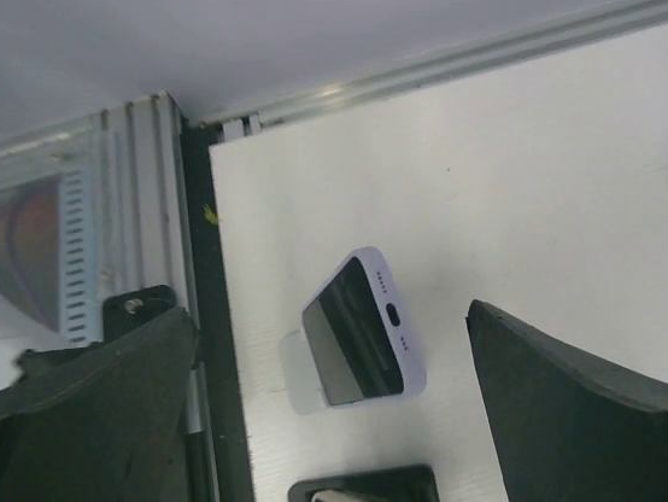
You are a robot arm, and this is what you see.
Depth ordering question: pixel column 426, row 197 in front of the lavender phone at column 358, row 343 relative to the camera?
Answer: No.
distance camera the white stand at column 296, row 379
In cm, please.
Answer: ~39.4 cm.
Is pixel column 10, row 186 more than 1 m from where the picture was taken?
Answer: No.
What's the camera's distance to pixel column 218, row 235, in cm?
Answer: ~45.6 cm.
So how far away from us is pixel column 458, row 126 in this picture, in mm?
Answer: ~439 mm.
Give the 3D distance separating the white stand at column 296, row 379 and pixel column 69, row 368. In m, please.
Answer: ~0.311 m.
